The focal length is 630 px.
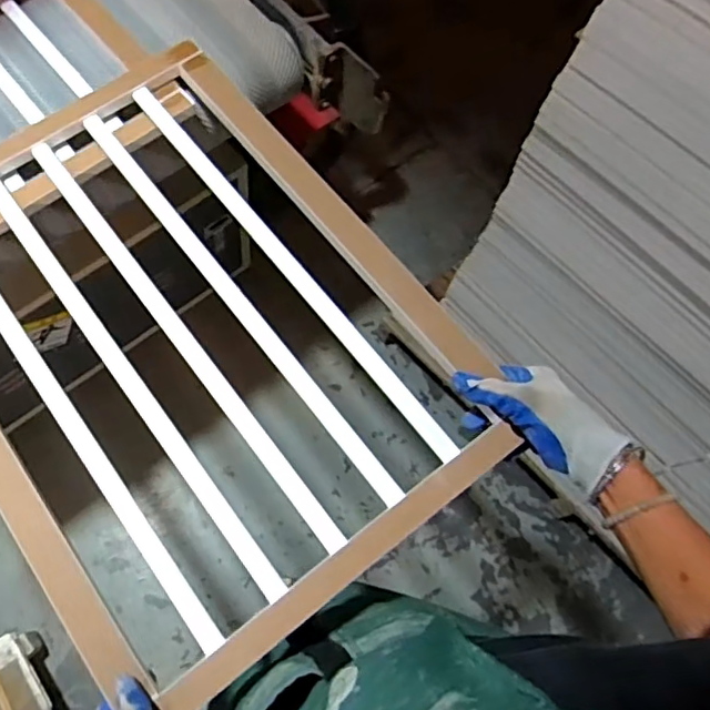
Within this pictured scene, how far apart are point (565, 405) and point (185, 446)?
34.8 cm

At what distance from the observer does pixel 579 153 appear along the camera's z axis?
839 mm

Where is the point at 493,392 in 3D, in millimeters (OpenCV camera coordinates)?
(121, 33, 624)

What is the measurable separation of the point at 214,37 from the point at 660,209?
23.47 inches

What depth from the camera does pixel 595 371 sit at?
3.834 ft

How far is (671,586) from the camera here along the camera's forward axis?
20.28 inches

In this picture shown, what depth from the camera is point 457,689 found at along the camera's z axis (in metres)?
0.315

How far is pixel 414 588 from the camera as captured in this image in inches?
59.01

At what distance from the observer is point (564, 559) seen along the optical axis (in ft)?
5.218

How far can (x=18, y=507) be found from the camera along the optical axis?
0.539m

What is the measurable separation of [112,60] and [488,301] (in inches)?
31.28

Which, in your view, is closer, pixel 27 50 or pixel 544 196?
pixel 27 50

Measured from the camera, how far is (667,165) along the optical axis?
0.752 meters

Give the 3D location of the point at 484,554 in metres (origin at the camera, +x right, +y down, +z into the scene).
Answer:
(0.282, 0.462, 1.572)

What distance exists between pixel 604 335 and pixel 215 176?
2.239 ft

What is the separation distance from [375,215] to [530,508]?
0.973 m

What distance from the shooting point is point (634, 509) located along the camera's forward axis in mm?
551

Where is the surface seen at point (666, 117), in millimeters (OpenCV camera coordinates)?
(313, -251, 719)

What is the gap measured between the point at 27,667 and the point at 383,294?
1.142 metres
